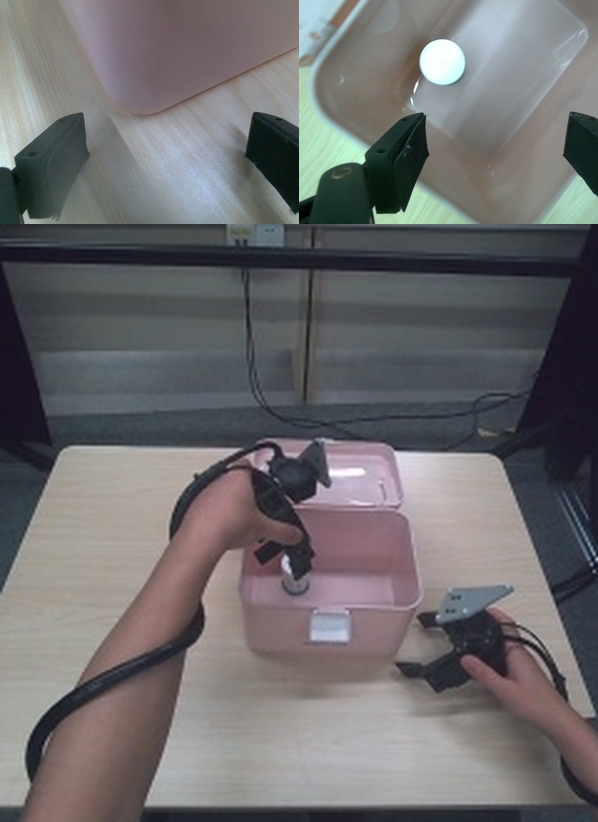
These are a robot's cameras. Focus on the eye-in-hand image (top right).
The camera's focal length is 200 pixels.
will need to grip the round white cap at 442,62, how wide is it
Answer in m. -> Roughly 0.041 m.
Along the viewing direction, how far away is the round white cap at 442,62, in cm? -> Roughly 18.0 cm.
